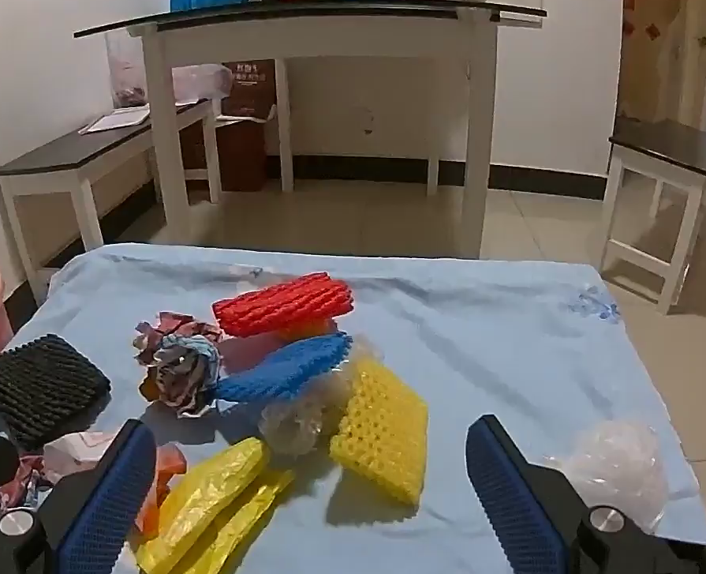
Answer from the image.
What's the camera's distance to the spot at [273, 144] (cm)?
200 cm.

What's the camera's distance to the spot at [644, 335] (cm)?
116 cm.

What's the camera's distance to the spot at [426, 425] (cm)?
27 cm.

